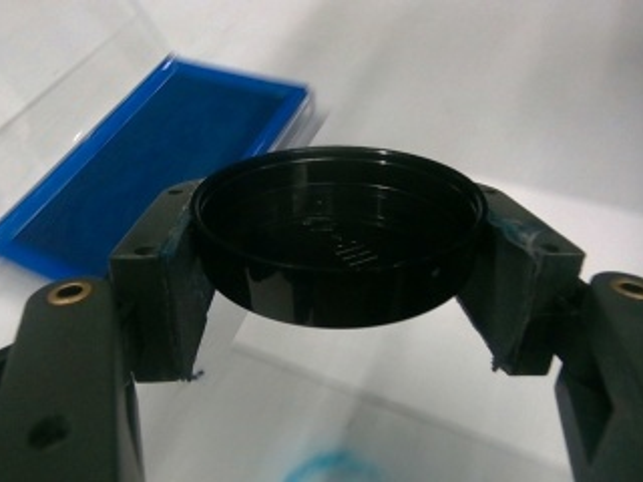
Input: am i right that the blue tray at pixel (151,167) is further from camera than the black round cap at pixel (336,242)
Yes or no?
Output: Yes.
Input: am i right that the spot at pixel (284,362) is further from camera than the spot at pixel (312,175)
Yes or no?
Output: Yes.
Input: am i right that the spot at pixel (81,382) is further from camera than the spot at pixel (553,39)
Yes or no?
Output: No.
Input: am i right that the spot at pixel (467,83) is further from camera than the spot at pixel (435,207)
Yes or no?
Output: Yes.
